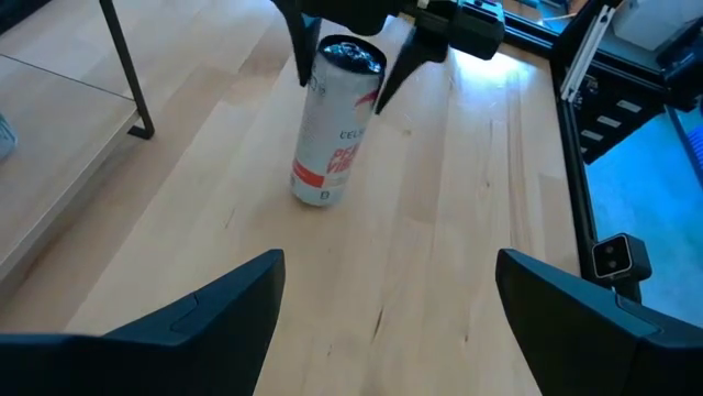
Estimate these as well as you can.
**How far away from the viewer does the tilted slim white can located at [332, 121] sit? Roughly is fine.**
Looks like 29 centimeters.

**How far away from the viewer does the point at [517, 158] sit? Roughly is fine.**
Looks like 49 centimeters.

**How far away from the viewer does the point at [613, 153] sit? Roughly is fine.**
Looks like 204 centimeters.

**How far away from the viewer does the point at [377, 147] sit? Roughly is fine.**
Looks like 44 centimeters.

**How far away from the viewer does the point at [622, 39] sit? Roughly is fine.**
Looks like 285 centimeters.

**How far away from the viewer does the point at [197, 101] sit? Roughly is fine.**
Looks like 41 centimeters.

